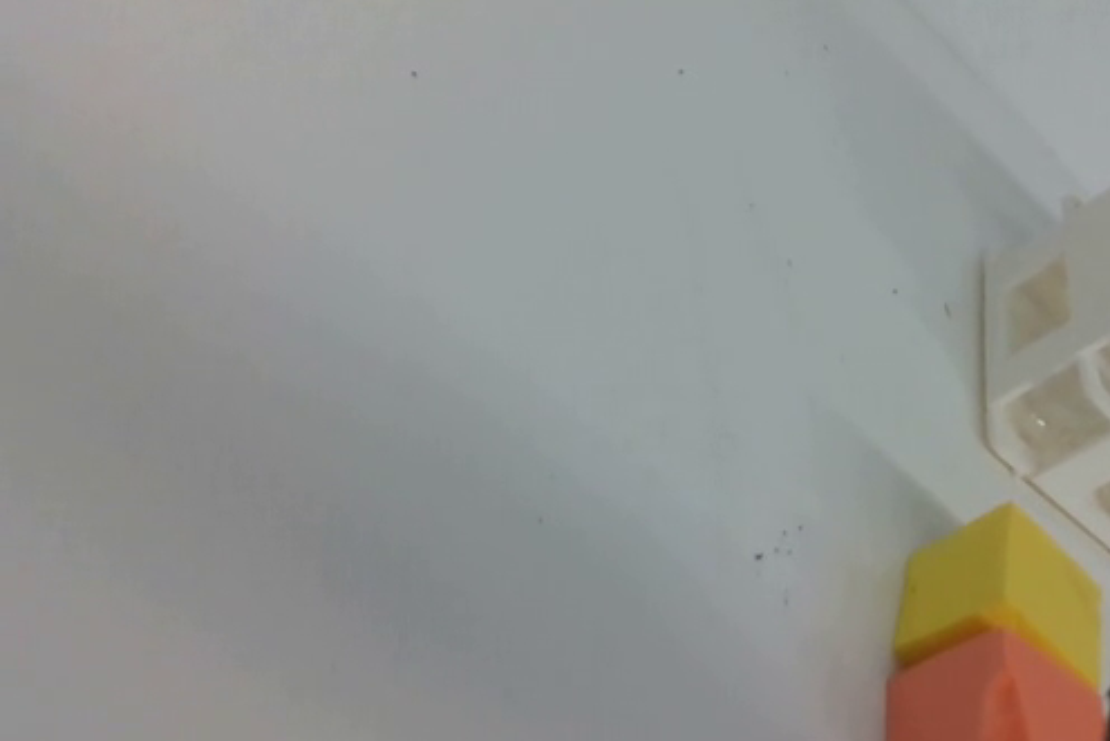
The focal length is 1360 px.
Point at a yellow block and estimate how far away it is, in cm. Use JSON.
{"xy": [992, 576], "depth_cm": 31.2}
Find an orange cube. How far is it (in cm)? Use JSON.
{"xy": [992, 726], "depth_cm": 28.1}
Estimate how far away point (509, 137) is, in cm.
34.2
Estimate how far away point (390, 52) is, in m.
0.332
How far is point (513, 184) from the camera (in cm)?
33.1
